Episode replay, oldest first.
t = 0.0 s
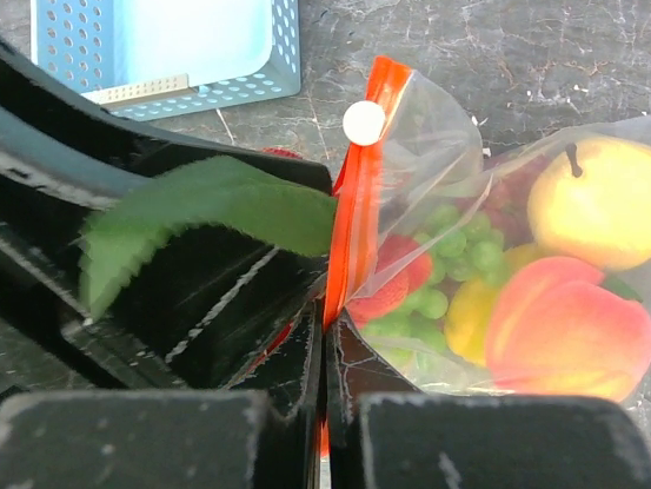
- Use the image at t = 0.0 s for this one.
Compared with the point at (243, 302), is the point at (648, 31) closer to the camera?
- Nope
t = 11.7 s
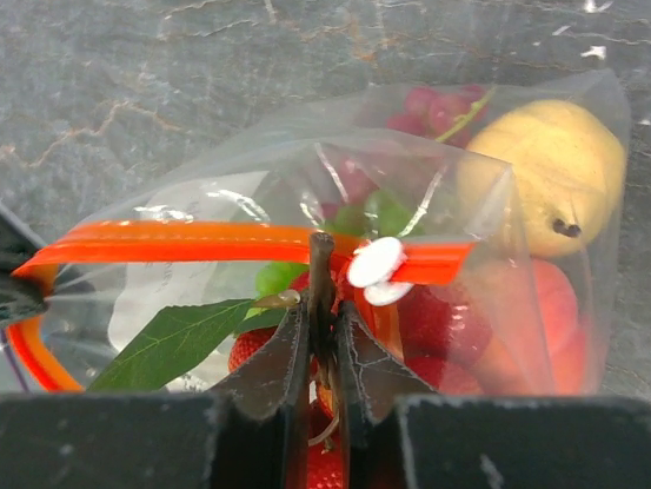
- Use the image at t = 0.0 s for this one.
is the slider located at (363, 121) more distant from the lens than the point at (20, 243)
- Yep
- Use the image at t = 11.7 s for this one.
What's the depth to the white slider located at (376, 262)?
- 12.5 centimeters
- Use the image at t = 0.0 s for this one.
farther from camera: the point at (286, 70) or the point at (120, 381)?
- The point at (286, 70)
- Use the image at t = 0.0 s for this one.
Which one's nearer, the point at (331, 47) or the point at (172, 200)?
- The point at (172, 200)
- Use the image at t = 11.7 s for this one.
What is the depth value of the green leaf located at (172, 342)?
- 13.3 centimeters
